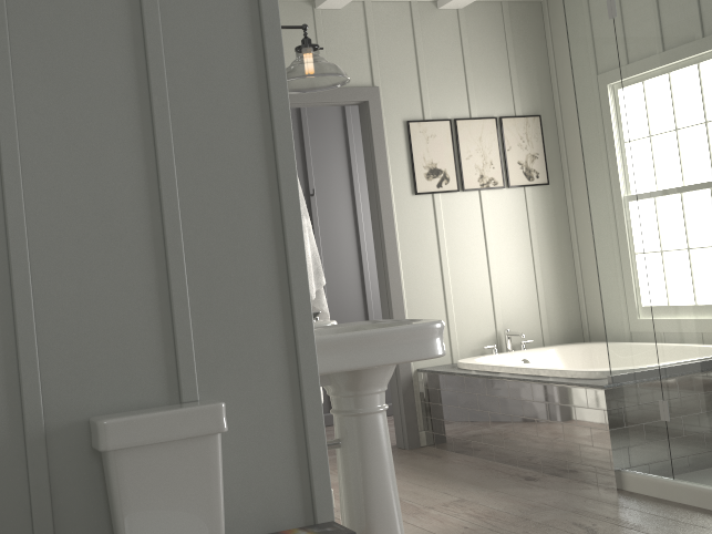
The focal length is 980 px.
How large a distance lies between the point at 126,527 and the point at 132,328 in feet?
1.61

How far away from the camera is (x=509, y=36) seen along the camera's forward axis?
21.1ft

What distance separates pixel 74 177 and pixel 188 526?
92 cm

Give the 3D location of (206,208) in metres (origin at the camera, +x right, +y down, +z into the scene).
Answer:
(-0.40, -0.16, 2.59)

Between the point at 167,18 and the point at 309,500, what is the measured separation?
1.35 metres

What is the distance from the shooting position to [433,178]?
6117mm

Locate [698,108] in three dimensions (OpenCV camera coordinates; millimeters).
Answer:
(1317, -618, 3902)

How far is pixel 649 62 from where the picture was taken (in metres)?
4.10

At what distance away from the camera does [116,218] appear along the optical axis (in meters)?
2.49

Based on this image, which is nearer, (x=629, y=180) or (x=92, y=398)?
(x=92, y=398)

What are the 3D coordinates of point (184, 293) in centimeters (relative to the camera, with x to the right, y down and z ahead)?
(-45, 7, 254)

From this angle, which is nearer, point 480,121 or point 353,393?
point 353,393

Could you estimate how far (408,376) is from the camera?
235 inches

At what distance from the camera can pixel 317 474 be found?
268cm

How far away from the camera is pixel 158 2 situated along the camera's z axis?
2.56 metres

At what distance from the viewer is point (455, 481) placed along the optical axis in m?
4.96

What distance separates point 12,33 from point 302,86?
2.99ft

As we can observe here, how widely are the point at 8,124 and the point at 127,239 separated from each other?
42 centimetres

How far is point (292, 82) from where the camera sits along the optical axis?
2.95 meters

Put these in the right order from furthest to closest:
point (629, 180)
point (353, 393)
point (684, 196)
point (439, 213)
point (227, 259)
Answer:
point (439, 213) → point (629, 180) → point (684, 196) → point (353, 393) → point (227, 259)

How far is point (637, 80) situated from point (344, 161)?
340 centimetres

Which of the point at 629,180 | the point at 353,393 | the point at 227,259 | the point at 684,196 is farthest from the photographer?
the point at 629,180
